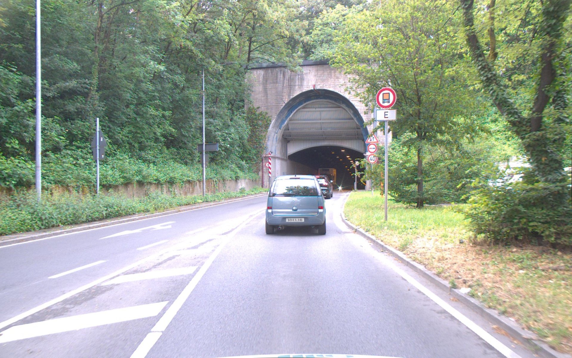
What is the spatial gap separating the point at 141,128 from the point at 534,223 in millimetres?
20907

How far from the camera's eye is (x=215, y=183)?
35064 mm

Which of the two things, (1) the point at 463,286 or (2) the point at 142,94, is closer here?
(1) the point at 463,286

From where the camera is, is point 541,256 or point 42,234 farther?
point 42,234

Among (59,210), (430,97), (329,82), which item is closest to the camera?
(59,210)

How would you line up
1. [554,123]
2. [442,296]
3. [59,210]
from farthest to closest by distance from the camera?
[59,210] → [554,123] → [442,296]

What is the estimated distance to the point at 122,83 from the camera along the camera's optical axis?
2487cm

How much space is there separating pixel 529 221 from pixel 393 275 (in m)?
2.38

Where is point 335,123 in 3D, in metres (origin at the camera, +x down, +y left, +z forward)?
(-5.75, -5.10, 55.46)

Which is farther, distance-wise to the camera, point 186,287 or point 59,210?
point 59,210

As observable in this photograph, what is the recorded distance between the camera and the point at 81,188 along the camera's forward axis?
1794cm

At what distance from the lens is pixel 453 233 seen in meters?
11.2

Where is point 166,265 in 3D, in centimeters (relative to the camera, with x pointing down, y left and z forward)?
(153, 223, 864)

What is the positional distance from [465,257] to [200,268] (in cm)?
450

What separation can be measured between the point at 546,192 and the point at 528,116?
1248 mm

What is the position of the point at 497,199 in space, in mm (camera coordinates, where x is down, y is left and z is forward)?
(369, -3463, 8062)

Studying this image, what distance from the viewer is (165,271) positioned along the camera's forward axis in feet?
26.7

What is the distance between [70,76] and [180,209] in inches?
305

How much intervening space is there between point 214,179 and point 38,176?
18.5 meters

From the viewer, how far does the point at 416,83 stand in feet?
59.2

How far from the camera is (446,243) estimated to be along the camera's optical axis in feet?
31.8

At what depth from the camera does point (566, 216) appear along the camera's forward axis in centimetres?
779

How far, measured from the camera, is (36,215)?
13.9 metres
